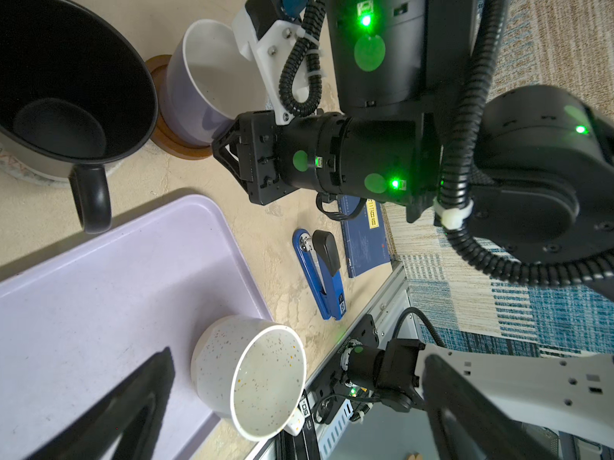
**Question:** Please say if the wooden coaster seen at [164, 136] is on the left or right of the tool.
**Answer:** Left, judging by the image.

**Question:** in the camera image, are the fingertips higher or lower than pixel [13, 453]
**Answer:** The fingertips are higher in the camera image.

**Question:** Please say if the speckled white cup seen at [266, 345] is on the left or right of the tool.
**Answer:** Left, judging by the image.

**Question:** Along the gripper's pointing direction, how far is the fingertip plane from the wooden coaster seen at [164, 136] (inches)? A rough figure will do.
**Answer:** Looks like 9in.

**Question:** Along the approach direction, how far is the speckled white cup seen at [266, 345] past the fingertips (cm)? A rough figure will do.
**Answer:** Approximately 13cm.

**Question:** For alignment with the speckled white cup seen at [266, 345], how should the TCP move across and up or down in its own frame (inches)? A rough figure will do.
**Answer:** You'd move 1in to the left and 6in down.

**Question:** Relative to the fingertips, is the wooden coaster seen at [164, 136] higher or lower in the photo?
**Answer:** The wooden coaster seen at [164, 136] is higher in the photo.

